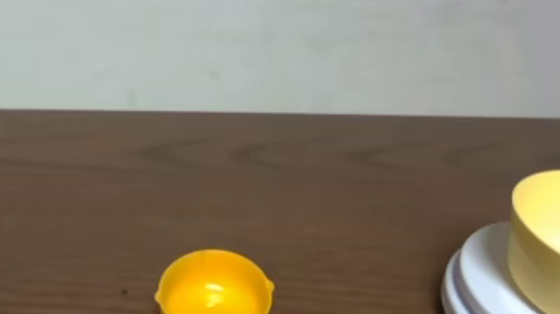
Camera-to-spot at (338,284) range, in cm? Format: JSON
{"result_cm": 37.6}
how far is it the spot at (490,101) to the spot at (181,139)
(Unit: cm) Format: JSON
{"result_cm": 35.3}
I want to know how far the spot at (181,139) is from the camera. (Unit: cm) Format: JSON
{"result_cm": 54.2}
